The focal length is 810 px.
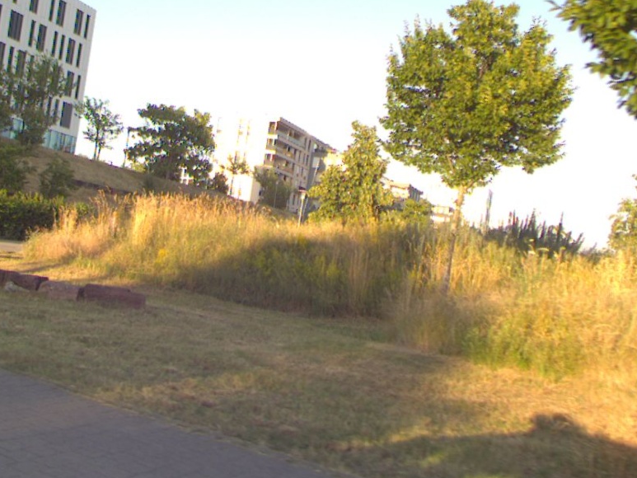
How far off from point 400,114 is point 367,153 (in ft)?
62.6

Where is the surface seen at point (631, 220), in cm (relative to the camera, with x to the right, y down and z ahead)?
(1226, -73, 3423)

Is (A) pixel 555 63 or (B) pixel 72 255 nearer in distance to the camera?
(A) pixel 555 63

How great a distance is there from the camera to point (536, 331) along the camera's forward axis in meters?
9.72

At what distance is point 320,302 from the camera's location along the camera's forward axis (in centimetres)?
1666

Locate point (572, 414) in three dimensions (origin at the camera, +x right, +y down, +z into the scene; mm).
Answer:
(2193, 1475, 7566)

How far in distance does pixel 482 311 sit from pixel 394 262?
8.84 metres

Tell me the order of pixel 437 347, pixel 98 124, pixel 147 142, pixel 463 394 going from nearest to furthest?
pixel 463 394
pixel 437 347
pixel 98 124
pixel 147 142

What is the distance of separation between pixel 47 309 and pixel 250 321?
4.04m

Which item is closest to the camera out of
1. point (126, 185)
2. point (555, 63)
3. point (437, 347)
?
point (437, 347)

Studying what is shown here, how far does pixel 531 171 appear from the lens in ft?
47.3

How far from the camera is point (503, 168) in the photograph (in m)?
14.4

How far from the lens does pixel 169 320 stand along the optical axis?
37.6 ft

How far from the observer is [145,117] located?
214 ft

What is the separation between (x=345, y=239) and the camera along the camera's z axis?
2046 cm

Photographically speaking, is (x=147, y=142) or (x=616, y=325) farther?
(x=147, y=142)

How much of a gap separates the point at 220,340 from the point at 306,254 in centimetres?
885

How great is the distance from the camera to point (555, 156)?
47.0ft

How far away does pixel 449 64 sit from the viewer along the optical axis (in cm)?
1403

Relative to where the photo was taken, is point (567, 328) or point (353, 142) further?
point (353, 142)

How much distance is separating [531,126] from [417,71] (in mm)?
2269

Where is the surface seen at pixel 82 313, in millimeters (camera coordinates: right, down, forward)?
(-3115, 951, 10464)

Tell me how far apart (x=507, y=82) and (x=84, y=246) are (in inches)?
355
